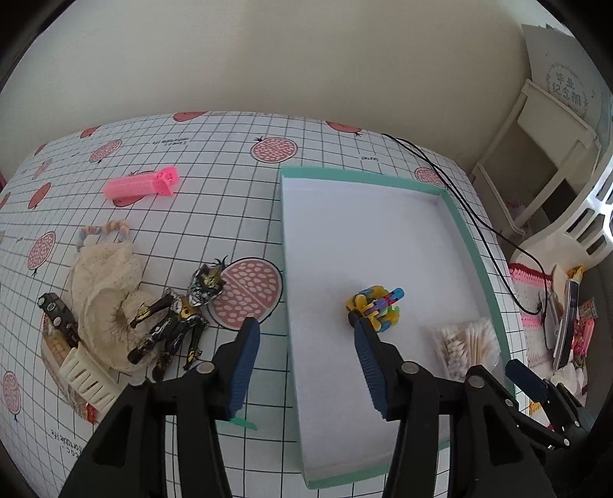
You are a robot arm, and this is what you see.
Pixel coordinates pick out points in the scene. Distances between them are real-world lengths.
Prompt: distance between point (325, 423) and point (346, 420)? Answer in a sentence.
Response: The real-world distance between point (325, 423) and point (346, 420) is approximately 0.7 inches.

Prompt: distance between point (277, 366) and point (214, 400)? Answer in a sentence.
Response: The real-world distance between point (277, 366) and point (214, 400) is approximately 4.5 inches.

Prompt: distance between point (248, 71) and point (139, 104)? Answer in a sentence.
Response: The real-world distance between point (248, 71) and point (139, 104) is approximately 10.6 inches.

Prompt: Can you tell how far point (405, 143) is from the camera? Answer in a sentence.
Response: The distance from the camera to point (405, 143) is 15.0 inches.

